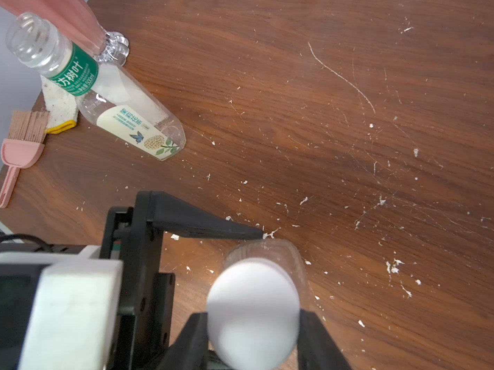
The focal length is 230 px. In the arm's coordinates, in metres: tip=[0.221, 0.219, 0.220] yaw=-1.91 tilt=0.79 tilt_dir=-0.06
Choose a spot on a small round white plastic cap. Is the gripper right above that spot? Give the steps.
Small round white plastic cap: pixel (253, 305)
Going straight down, the gripper lands at: (245, 324)
Gap right in the picture ≈ 0.003 m
Gap up in the picture ≈ 0.007 m
Picture right, in the arm's axes = (cos(yaw), sin(yaw)) = (cos(-1.91), sin(-1.91)) = (-0.333, -0.943)
Picture up, in the arm's axes = (-sin(yaw), cos(yaw)) = (0.943, -0.333)
Move = gap right × picture right + gap up × picture up = 0.003 × (-0.333, -0.943) + 0.007 × (0.943, -0.333) = (0.006, -0.005) m
New position = tip + move = (0.221, 0.219) + (0.006, -0.005) = (0.227, 0.214) m
Distance to move = √(0.006² + (-0.005)²) = 0.008 m
Lined up (within 0.02 m)? 0.008 < 0.02, so yes
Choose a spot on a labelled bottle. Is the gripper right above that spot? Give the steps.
Labelled bottle: pixel (118, 106)
Going straight down, the gripper lands at: (245, 324)
Gap right in the picture ≈ -0.167 m
Gap up in the picture ≈ 0.182 m
Picture right, in the arm's axes = (cos(yaw), sin(yaw)) = (cos(-1.91), sin(-1.91)) = (-0.333, -0.943)
Picture up, in the arm's axes = (-sin(yaw), cos(yaw)) = (0.943, -0.333)
Move = gap right × picture right + gap up × picture up = -0.167 × (-0.333, -0.943) + 0.182 × (0.943, -0.333) = (0.227, 0.097) m
New position = tip + move = (0.221, 0.219) + (0.227, 0.097) = (0.448, 0.316) m
Distance to move = √(0.227² + 0.097²) = 0.247 m
Lined up (within 0.02 m)? 0.247 ≥ 0.02, so no
